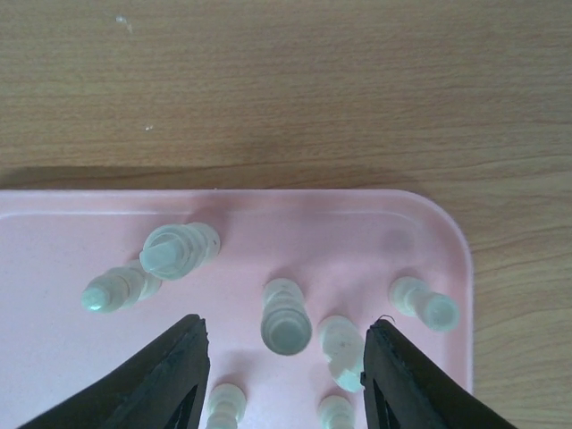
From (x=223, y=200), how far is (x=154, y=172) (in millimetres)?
33

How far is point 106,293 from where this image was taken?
10.8 centimetres

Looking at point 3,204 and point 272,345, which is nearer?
point 272,345

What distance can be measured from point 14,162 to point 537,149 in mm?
233

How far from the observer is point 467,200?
157mm

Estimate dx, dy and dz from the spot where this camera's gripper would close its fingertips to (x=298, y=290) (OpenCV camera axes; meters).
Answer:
(0.004, -0.002, 0.051)

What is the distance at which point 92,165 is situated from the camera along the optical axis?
0.493 feet

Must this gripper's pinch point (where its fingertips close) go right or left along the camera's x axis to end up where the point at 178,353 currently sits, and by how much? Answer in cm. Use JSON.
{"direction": "left", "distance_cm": 2.3}

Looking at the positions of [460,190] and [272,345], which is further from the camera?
[460,190]

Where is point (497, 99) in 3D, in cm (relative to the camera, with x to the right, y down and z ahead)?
(9.7, -5.2, 15.9)

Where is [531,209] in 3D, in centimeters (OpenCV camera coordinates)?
(11.3, -0.2, 15.9)

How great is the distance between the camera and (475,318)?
15.8 centimetres

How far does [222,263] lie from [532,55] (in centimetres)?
17.1

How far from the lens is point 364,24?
0.16 metres

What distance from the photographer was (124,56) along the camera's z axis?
0.495ft

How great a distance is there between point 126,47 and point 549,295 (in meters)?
0.22

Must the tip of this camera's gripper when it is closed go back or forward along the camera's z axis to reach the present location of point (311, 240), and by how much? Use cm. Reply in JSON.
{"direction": "forward", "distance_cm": 5.7}

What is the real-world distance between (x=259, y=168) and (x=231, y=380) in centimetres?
9.3

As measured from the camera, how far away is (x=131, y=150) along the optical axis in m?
0.15

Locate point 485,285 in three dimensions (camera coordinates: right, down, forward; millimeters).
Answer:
(91, 33, 158)

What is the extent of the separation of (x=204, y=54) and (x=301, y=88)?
0.148 feet

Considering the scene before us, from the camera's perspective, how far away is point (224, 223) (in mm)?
150

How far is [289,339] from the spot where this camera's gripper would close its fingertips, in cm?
0.9

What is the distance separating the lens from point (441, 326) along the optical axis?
0.404 ft

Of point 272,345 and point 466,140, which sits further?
point 466,140
